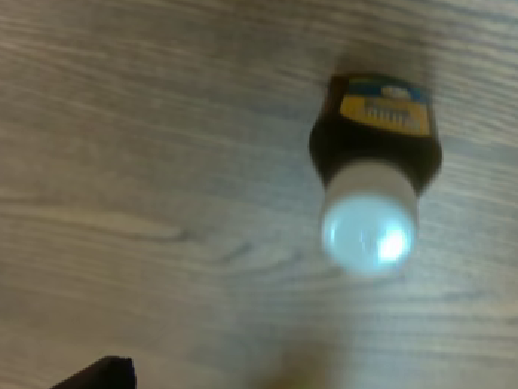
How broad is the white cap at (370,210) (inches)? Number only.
1.1
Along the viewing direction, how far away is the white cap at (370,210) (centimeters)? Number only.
13.7
